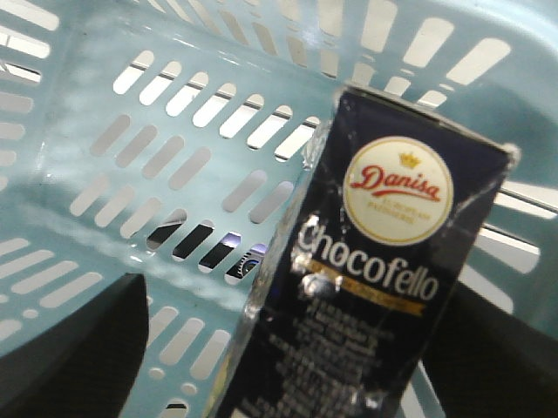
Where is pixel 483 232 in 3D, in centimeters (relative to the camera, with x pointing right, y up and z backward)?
(7.1, -1.2, -15.3)

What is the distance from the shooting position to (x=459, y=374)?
0.098 m

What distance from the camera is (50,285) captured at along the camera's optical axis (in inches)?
8.82

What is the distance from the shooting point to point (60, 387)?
7.6 centimetres

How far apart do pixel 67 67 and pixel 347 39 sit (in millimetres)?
188

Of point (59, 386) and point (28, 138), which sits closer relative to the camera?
point (59, 386)

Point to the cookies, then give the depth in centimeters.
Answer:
[376,260], 9.3 centimeters

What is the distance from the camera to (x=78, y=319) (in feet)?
0.285

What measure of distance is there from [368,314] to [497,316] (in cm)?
2.7

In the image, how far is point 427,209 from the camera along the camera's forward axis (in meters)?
0.092

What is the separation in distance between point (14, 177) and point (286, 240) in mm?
231

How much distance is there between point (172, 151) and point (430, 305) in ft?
0.671

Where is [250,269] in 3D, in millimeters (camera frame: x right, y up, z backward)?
(-19, -45, -265)

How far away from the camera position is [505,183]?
5.81 inches

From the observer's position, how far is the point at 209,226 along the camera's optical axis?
0.871 feet

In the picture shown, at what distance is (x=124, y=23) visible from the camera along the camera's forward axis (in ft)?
0.849

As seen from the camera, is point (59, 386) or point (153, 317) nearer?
point (59, 386)
